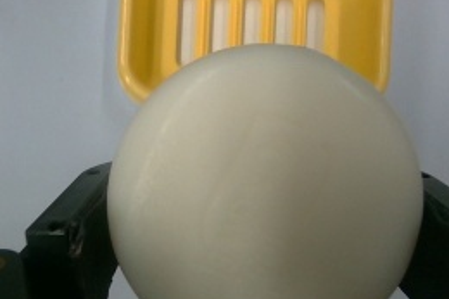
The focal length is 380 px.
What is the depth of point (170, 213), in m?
0.062
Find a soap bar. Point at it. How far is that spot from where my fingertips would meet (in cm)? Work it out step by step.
Where the fingertips would meet: pixel (243, 191), depth ≈ 11.2 cm
Soap bar: pixel (266, 189), depth ≈ 6.1 cm
Ahead = object depth - fingertip depth = 6.1 - 11.2 = -5.1 cm
Right of the fingertips ≈ 0.0 cm
Down from the fingertips ≈ -0.3 cm
Distance = √(ahead² + right² + down²) = √((-5.1)² + 0.0² + (-0.3)²) = 5.1 cm
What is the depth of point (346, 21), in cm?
20.1
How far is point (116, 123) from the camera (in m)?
0.212
